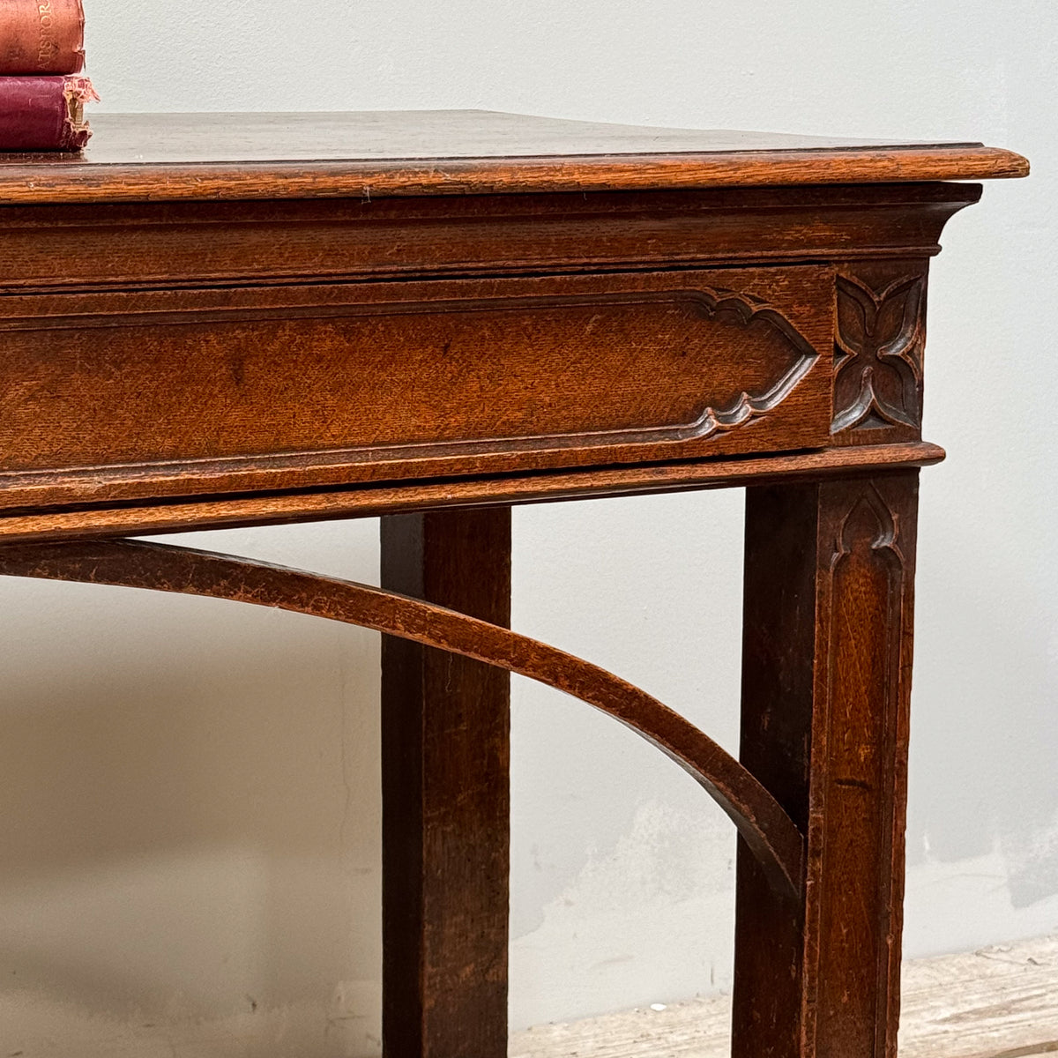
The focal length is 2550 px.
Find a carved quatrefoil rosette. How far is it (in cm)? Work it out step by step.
Location: (879, 355)
Edge pixels: (873, 428), (885, 286)
Span in pixels = √((885 − 873)² + (428 − 286)²) = 143 px
Real span ≈ 9.0 cm
Distance from the camera = focal length × real span / span in pixels = 2550 × 9.0 / 143 = 160.5 cm
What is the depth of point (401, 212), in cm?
145.6
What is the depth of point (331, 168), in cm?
142.3
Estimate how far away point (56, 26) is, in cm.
144.1
